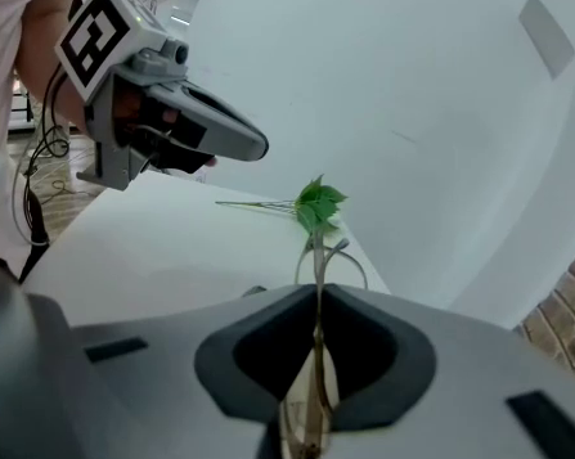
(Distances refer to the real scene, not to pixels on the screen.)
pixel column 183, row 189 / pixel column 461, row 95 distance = 32.3 in
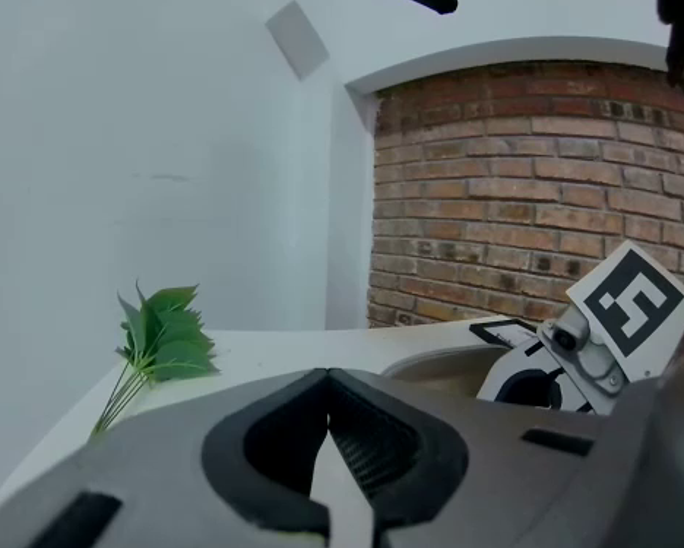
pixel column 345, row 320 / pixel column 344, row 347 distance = 14.7 in
